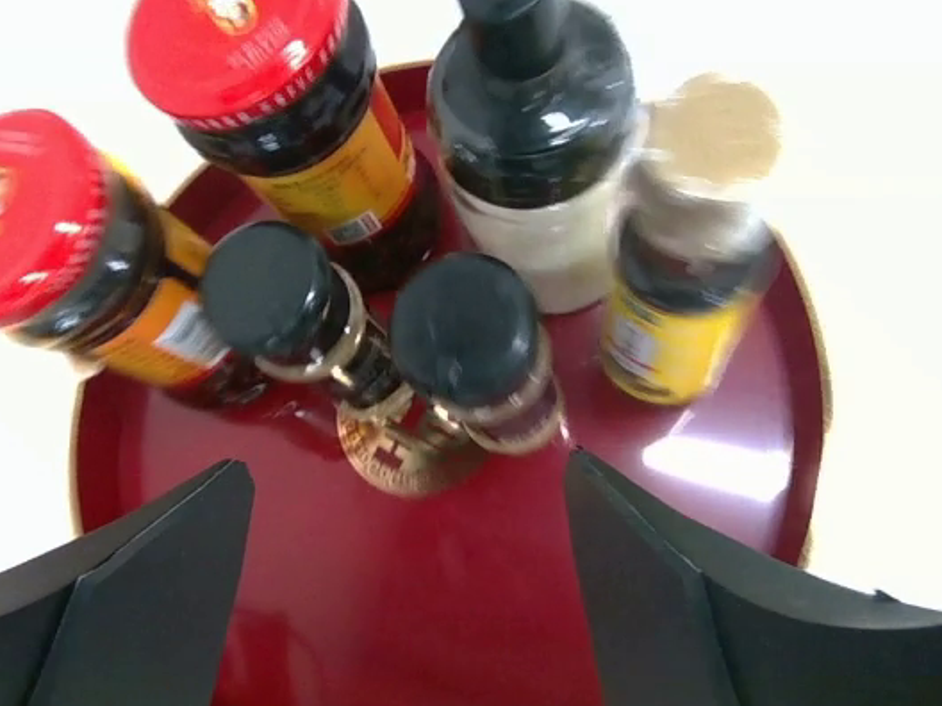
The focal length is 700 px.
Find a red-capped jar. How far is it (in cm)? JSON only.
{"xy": [250, 41], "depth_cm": 18.3}
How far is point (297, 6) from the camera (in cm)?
18.2
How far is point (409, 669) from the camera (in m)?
0.266
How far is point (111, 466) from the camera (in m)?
0.312
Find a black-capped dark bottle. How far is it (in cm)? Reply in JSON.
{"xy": [530, 98], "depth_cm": 18.1}
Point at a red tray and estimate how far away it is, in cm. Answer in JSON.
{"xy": [409, 660], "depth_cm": 26.7}
